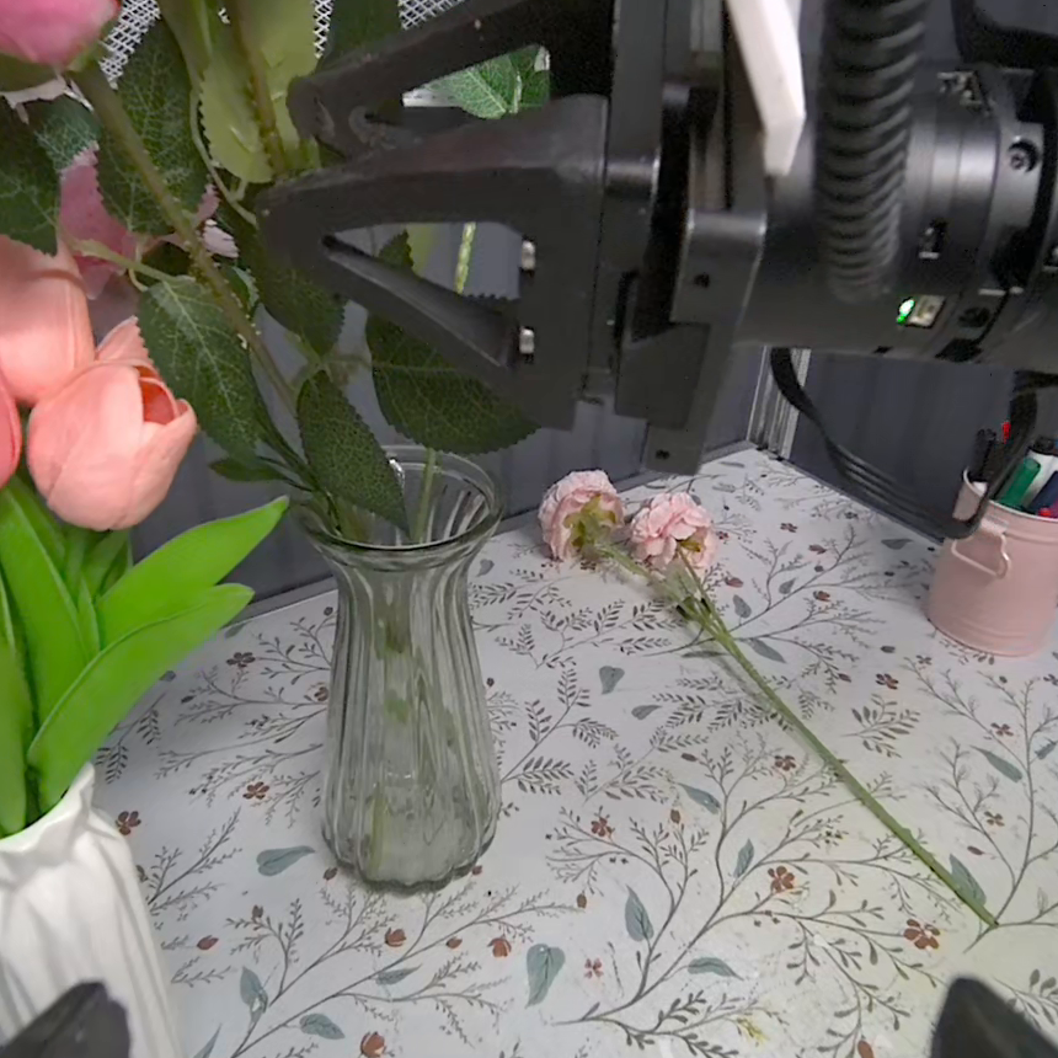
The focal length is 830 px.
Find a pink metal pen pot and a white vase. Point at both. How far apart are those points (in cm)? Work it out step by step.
Pink metal pen pot: pixel (1002, 575), depth ≈ 61.8 cm
White vase: pixel (49, 913), depth ≈ 27.4 cm
Offset across the image ≈ 52.4 cm
Depth offset = 61.8 − 27.4 = 34.4 cm
Distance = √(offset across the image² + depth offset²) = √(52.4² + 34.4²) = 62.7 cm
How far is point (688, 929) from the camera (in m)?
0.446
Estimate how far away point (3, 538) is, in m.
0.224
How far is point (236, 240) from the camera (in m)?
0.232
